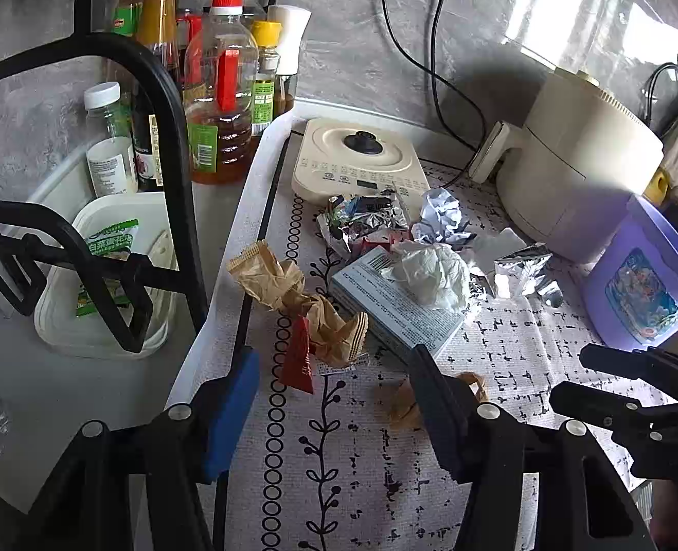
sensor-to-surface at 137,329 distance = 0.167 metres
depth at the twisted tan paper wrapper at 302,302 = 0.230 metres
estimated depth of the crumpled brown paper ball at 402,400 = 0.205 metres
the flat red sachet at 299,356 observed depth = 0.196 metres
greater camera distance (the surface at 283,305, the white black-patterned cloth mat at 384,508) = The surface at 283,305
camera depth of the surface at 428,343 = 0.229 metres
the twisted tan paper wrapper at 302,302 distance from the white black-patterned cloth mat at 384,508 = 0.157 metres
